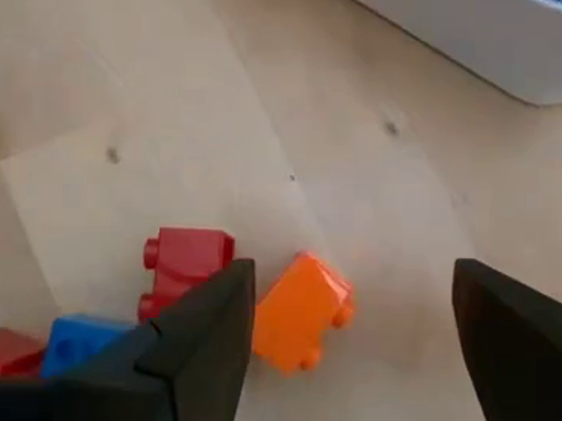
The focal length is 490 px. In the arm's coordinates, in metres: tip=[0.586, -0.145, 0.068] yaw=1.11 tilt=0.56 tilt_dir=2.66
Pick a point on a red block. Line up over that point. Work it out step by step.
Red block: pixel (184, 265)
Going straight down, the gripper lands at: (341, 278)
Error right in the picture ≈ -0.046 m
Error up in the picture ≈ 0.004 m
Picture right, in the arm's axes = (cos(yaw), sin(yaw)) = (cos(1.11), sin(1.11)) = (0.445, 0.896)
Picture up, in the arm's axes = (-sin(yaw), cos(yaw)) = (-0.896, 0.445)
Move = error right · picture right + error up · picture up = -0.046 · (0.445, 0.896) + 0.004 · (-0.896, 0.445) = (-0.024, -0.039) m
Target = tip + move = (0.586, -0.145) + (-0.024, -0.039) = (0.562, -0.184) m
Length of the move = √((-0.024)² + (-0.039)²) = 0.046 m
Lined up before moving (within 0.02 m)? 0.046 ≥ 0.02, so no
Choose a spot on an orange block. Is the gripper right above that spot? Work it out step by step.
Orange block: pixel (298, 313)
Going straight down, the gripper lands at: (341, 278)
Error right in the picture ≈ -0.013 m
Error up in the picture ≈ -0.010 m
Picture right, in the arm's axes = (cos(yaw), sin(yaw)) = (cos(1.11), sin(1.11)) = (0.445, 0.896)
Picture up, in the arm's axes = (-sin(yaw), cos(yaw)) = (-0.896, 0.445)
Move = error right · picture right + error up · picture up = -0.013 · (0.445, 0.896) + (-0.010) · (-0.896, 0.445) = (0.003, -0.016) m
Target = tip + move = (0.586, -0.145) + (0.003, -0.016) = (0.589, -0.161) m
Length of the move = √(0.003² + (-0.016)²) = 0.016 m
Lined up (within 0.02 m)? 0.016 < 0.02, so yes
